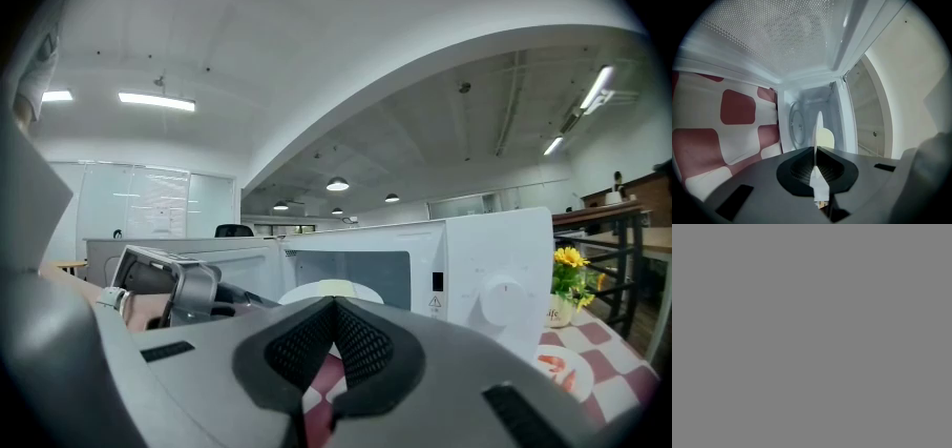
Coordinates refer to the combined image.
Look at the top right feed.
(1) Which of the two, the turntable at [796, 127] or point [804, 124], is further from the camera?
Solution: Point [804, 124].
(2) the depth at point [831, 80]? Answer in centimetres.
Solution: About 19.1 cm.
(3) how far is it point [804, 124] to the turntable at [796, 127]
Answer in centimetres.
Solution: About 11.0 cm.
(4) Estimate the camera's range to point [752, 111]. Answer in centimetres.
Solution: About 12.8 cm.
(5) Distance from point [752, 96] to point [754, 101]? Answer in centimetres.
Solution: About 1.4 cm.
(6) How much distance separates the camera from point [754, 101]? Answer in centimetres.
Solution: About 13.9 cm.
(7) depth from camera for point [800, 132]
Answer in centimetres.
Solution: About 30.8 cm.
